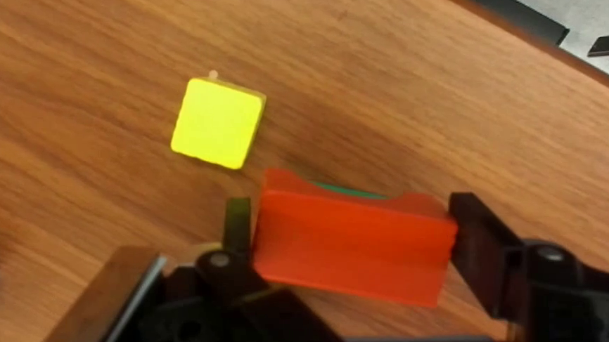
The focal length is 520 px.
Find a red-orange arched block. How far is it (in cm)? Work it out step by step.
Pixel: (341, 242)
Endpoints: (344, 292), (361, 197)
Size in pixels = √((361 − 344)² + (292 − 197)²) = 97 px
True size ≈ 3.0 cm
Depth = focal length × true size ÷ size in pixels = 520 × 3.0 ÷ 97 = 16.1 cm
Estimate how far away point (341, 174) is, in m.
0.229
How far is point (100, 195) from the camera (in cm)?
23.4
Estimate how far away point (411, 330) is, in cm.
23.8
